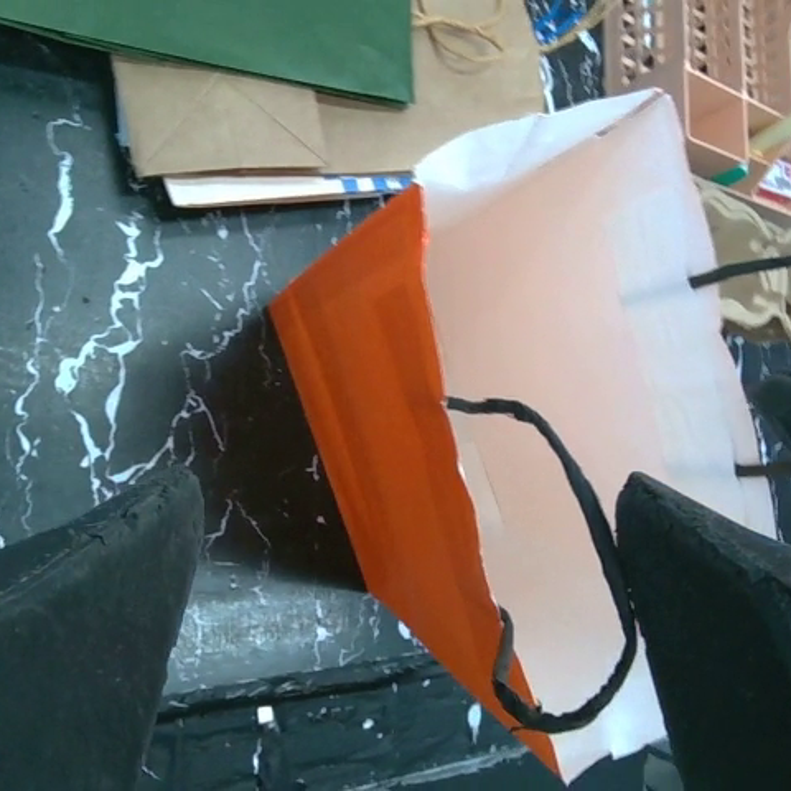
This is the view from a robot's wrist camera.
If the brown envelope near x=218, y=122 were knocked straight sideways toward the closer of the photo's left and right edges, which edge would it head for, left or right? left
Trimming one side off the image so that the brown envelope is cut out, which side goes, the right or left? left
